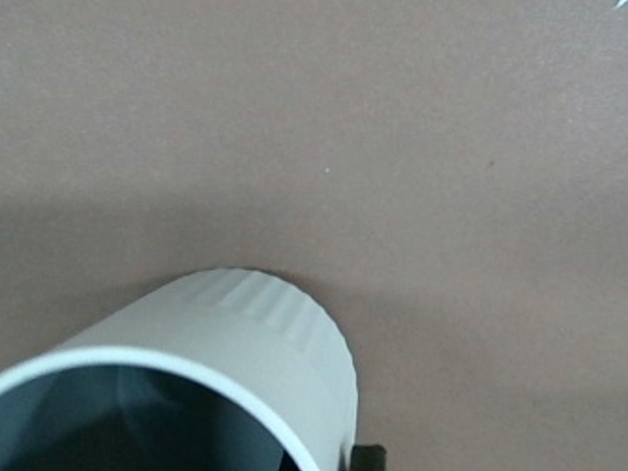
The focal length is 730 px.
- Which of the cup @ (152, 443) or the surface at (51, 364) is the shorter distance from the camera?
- The surface at (51, 364).
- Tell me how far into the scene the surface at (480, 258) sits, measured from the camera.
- 0.213 m.
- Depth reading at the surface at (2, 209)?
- 0.227 m.
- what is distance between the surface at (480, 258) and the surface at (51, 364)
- 0.124 m.
